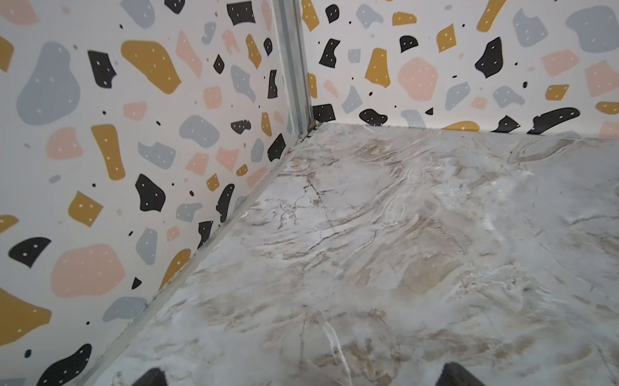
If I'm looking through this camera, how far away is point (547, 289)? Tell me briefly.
Looks like 214 mm.
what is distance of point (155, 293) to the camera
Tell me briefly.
The depth is 325 mm.
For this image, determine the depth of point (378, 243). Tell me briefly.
275 mm from the camera.
